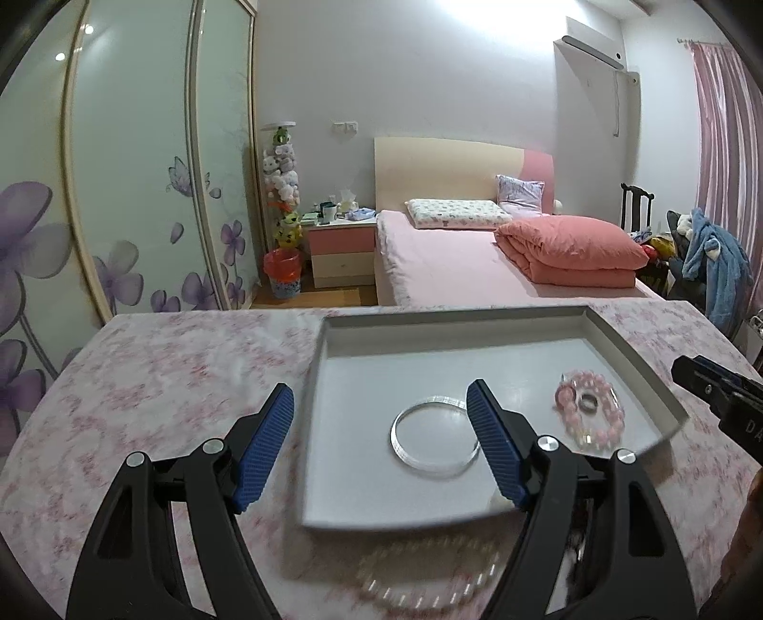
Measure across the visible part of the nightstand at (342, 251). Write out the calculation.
Real size ~ 46.8 cm
Edges: (340, 219), (345, 286)
Apparent size = sqrt((345 - 340)**2 + (286 - 219)**2) = 67 px
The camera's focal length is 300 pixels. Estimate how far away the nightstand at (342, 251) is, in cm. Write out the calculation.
Distance from the camera = focal length * real size / apparent size = 300 * 46.8 / 67 = 209.6 cm
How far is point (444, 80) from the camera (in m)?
1.664
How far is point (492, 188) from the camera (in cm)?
201.8
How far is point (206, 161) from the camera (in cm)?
118.7
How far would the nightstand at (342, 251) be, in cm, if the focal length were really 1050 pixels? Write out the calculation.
Distance from the camera = focal length * real size / apparent size = 1050 * 46.8 / 67 = 733.4 cm
